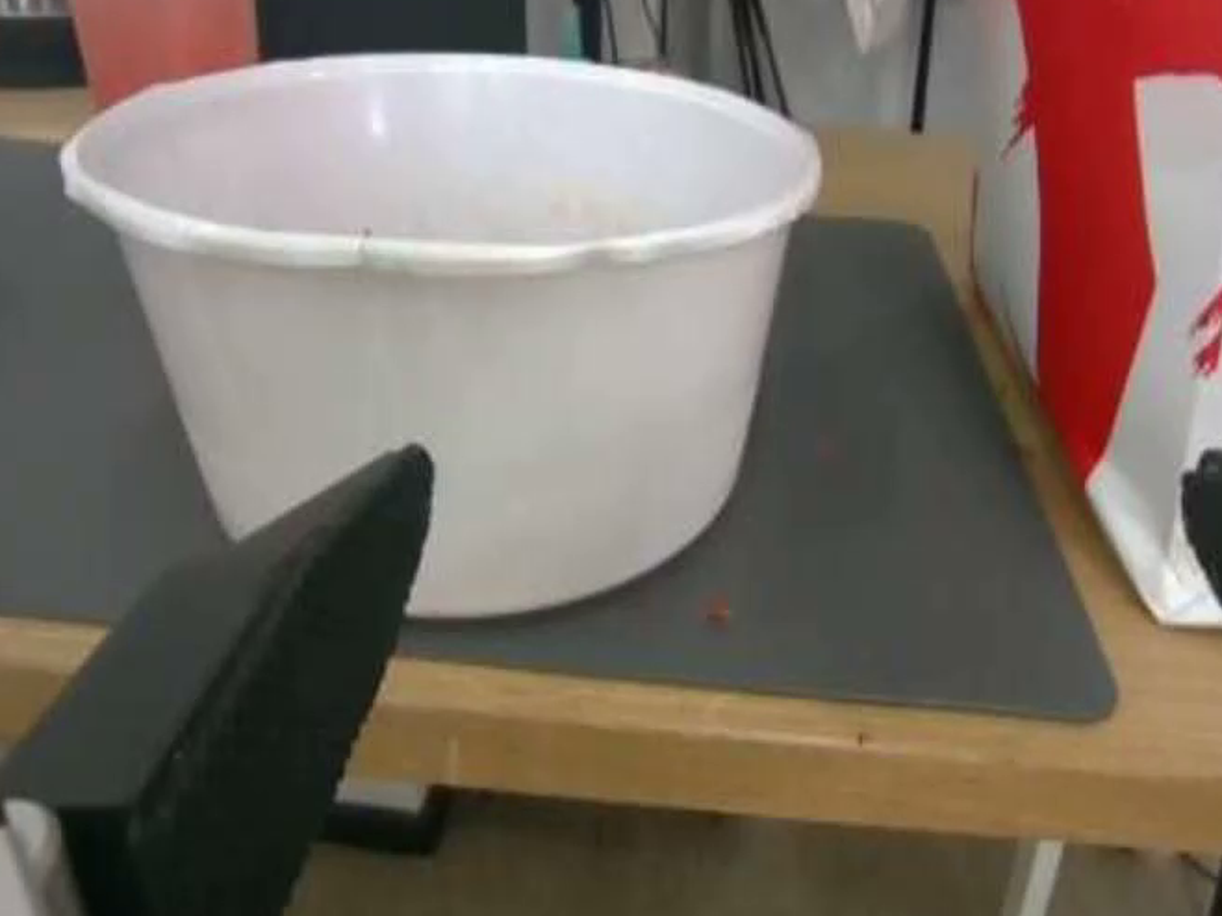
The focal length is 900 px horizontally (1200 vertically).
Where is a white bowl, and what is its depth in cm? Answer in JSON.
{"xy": [553, 321], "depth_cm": 22.3}
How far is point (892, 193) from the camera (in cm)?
70.1
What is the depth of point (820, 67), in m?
3.077
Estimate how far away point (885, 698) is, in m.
0.266
